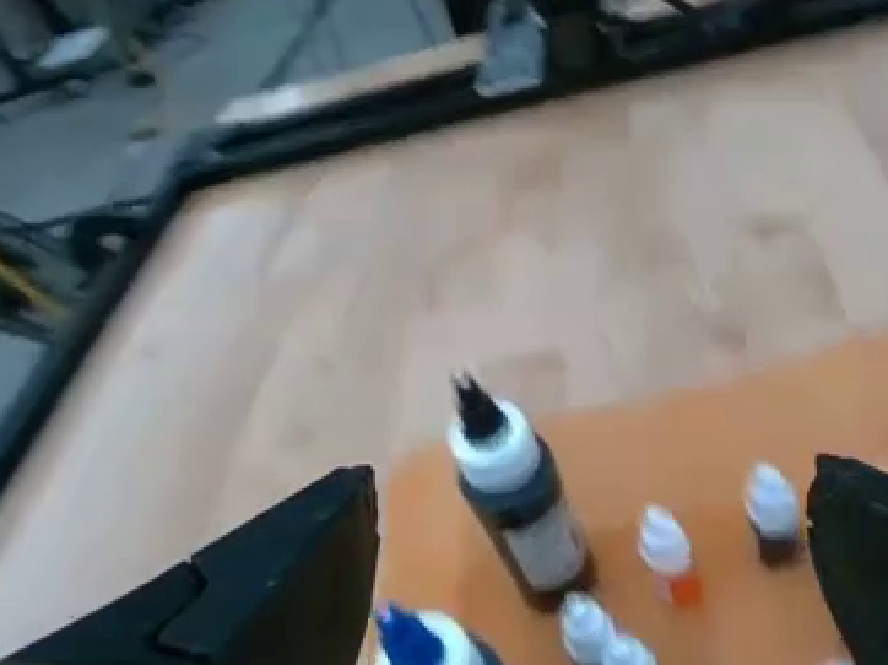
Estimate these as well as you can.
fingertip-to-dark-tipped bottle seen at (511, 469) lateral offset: left 1.1 centimetres
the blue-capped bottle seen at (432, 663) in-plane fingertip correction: left 3.1 centimetres and down 9.4 centimetres
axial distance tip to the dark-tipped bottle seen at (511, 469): 13.2 centimetres
